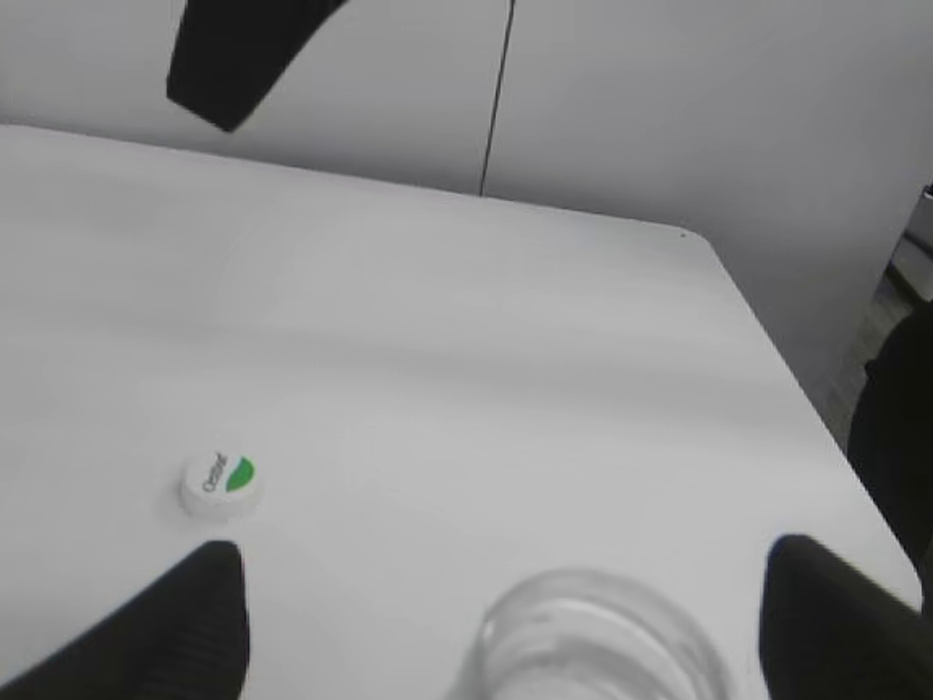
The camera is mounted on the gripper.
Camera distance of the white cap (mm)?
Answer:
309
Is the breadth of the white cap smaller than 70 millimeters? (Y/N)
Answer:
Y
